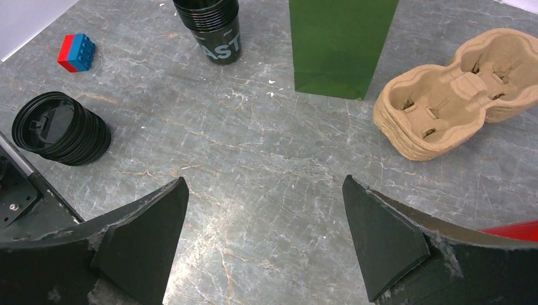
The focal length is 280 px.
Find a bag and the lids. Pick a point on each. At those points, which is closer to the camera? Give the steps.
Bag: at (339, 44), depth ≈ 33.1 cm
Lids: at (59, 130), depth ≈ 38.1 cm
Depths: 33.1 < 38.1
Closer to the camera: bag
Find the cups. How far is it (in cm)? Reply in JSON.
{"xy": [212, 28], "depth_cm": 38.7}
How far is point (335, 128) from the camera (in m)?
0.415
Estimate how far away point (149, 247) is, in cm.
10.1
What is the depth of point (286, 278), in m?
0.344
